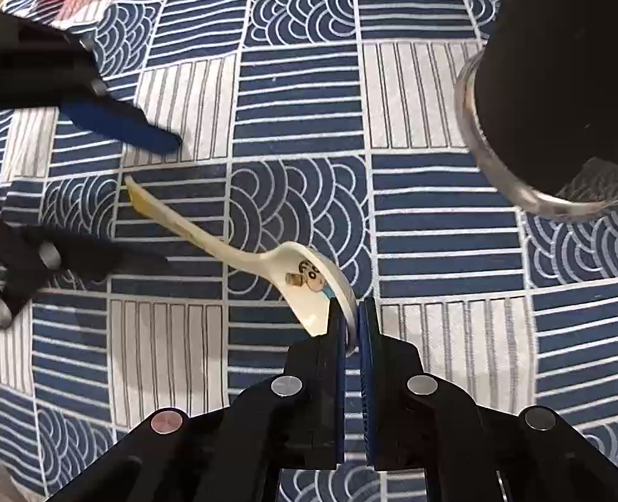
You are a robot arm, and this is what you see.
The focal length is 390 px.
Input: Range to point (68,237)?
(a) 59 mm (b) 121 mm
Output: b
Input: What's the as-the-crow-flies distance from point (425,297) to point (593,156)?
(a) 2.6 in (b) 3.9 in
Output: b
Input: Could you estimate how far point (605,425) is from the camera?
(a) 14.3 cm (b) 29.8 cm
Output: a
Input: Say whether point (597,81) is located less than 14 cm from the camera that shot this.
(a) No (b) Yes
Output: b
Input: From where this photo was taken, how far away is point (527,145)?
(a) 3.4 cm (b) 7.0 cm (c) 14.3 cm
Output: c
